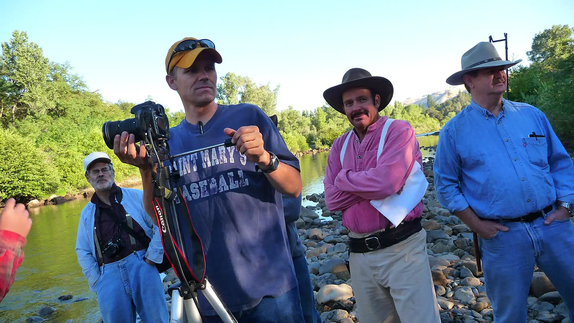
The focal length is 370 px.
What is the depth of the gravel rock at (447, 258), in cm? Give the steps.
Edges: (439, 257), (459, 257)
Real size ~ 30.5 cm
Size in pixels = 459 - 439 = 20 px
Depth = focal length * real size / size in pixels = 370 * 30.5 / 20 = 564.2 cm
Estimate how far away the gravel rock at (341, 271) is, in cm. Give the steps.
Edges: (330, 271), (349, 271)
Real size ~ 29.3 cm
Size in pixels = 349 - 330 = 19 px
Depth = focal length * real size / size in pixels = 370 * 29.3 / 19 = 570.6 cm
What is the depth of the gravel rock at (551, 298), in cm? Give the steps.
Edges: (539, 299), (560, 296)
Real size ~ 21.6 cm
Size in pixels = sqrt((560 - 539)**2 + (299 - 296)**2) = 21 px
Depth = focal length * real size / size in pixels = 370 * 21.6 / 21 = 380.6 cm
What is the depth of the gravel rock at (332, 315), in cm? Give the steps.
Edges: (321, 318), (348, 314)
Real size ~ 31.0 cm
Size in pixels = sqrt((348 - 321)**2 + (318 - 314)**2) = 27 px
Depth = focal length * real size / size in pixels = 370 * 31.0 / 27 = 424.8 cm
